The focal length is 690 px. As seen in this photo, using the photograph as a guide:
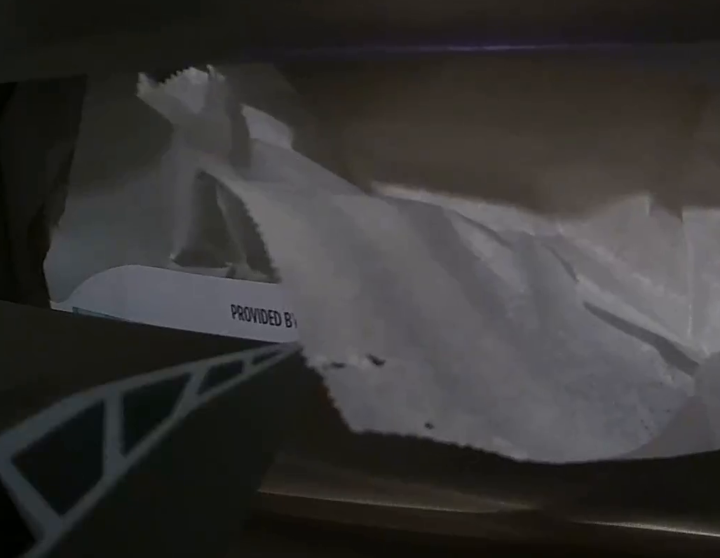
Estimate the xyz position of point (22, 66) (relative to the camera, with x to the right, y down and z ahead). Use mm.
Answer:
(-98, -58, 203)

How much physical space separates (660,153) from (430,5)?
63mm

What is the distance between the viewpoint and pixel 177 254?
0.765ft

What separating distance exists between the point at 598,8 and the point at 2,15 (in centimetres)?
17.0

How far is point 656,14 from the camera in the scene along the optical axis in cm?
10.9

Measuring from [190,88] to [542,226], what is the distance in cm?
9.0

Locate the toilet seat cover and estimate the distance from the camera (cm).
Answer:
(494, 303), 13.7 cm

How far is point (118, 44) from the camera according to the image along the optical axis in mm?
180

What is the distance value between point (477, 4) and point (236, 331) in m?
0.135

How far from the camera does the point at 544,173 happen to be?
160 millimetres

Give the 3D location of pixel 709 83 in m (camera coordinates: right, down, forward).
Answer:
(0.077, -0.043, 0.137)

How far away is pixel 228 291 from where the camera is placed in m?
0.224

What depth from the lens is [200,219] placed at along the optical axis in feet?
0.701

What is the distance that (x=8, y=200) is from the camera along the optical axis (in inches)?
11.07

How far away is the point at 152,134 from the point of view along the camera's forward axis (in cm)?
21.1

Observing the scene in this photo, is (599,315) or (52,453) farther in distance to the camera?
(599,315)

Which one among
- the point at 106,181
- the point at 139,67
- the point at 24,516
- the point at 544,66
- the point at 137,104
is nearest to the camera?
the point at 24,516

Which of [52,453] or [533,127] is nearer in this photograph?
[52,453]
